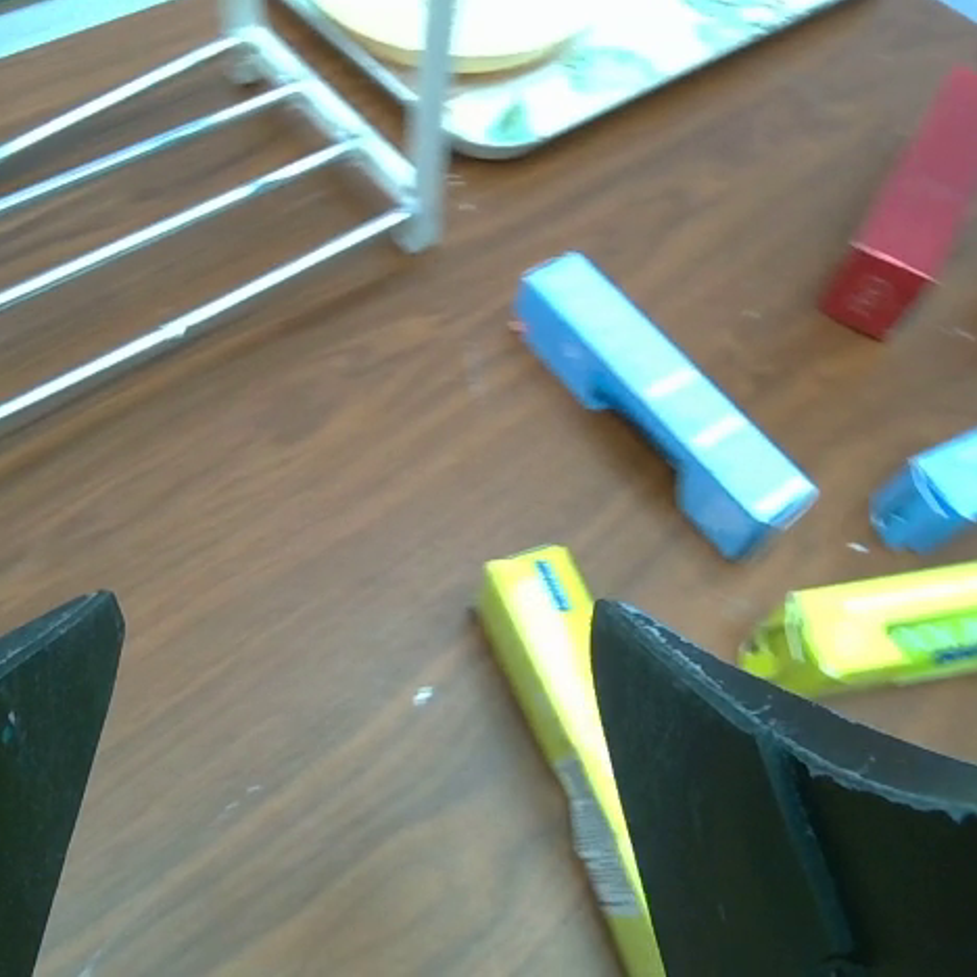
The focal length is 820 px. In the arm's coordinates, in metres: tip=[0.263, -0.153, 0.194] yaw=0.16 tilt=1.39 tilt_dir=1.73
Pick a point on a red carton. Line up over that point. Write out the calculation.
Red carton: pixel (900, 247)
Spot straight below the gripper: (357, 802)
Offset right in the image ~ 0.266 m
Offset up in the image ~ 0.253 m
Image right, in the arm's axes = (cos(yaw), sin(yaw)) = (cos(0.16), sin(0.16)) = (0.987, 0.159)
Image up, in the arm's axes = (-sin(yaw), cos(yaw)) = (-0.159, 0.987)
Move = offset right * image right + offset up * image up = 0.266 * (0.987, 0.159) + 0.253 * (-0.159, 0.987) = (0.222, 0.292) m
Goal = tip + move = (0.263, -0.153) + (0.222, 0.292) = (0.485, 0.139) m
Distance to move = sqrt(0.222**2 + 0.292**2) = 0.367 m
Already lined up (within 0.02 m)? 0.367 >= 0.02, so no
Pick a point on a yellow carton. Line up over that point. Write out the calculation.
Yellow carton: pixel (971, 616)
Spot straight below the gripper: (357, 802)
Offset right in the image ~ 0.245 m
Offset up in the image ~ 0.066 m
Image right, in the arm's axes = (cos(yaw), sin(yaw)) = (cos(0.16), sin(0.16)) = (0.987, 0.159)
Image up, in the arm's axes = (-sin(yaw), cos(yaw)) = (-0.159, 0.987)
Move = offset right * image right + offset up * image up = 0.245 * (0.987, 0.159) + 0.066 * (-0.159, 0.987) = (0.231, 0.104) m
Goal = tip + move = (0.263, -0.153) + (0.231, 0.104) = (0.494, -0.049) m
Distance to move = sqrt(0.231**2 + 0.104**2) = 0.253 m
Already lined up (within 0.02 m)? 0.253 >= 0.02, so no
